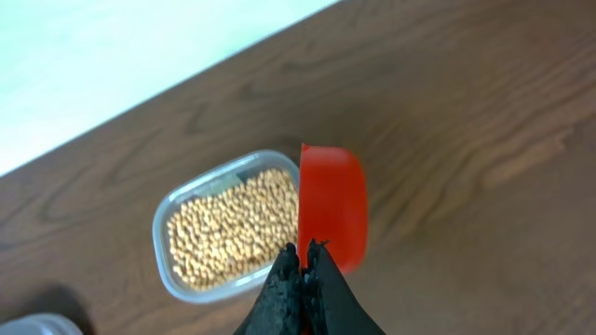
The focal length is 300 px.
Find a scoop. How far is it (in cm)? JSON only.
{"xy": [331, 210], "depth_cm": 10.8}
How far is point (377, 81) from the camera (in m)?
0.410
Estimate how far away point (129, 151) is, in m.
0.439
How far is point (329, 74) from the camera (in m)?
0.429
